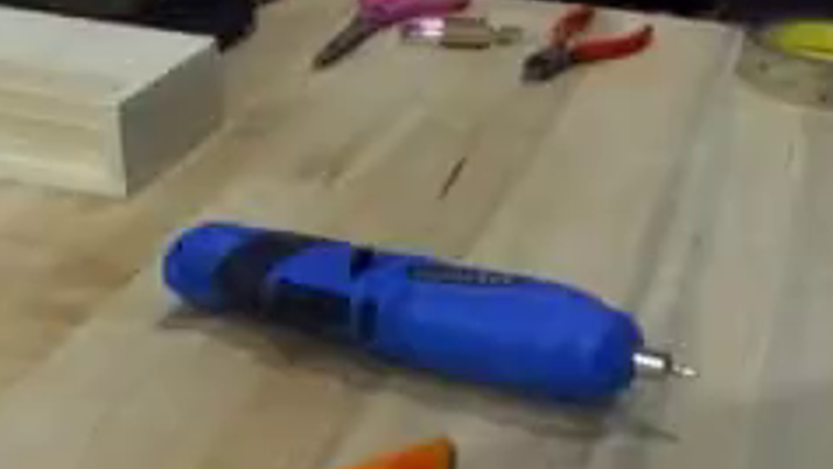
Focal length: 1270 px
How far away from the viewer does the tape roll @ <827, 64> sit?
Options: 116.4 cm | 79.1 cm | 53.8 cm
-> 79.1 cm
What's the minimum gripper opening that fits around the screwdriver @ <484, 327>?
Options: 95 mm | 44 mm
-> 44 mm
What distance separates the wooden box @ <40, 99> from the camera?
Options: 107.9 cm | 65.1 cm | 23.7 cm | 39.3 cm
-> 65.1 cm
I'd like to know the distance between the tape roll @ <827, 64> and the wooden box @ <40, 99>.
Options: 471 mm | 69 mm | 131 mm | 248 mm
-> 471 mm
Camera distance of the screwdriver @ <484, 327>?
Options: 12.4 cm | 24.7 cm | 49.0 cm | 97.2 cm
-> 49.0 cm
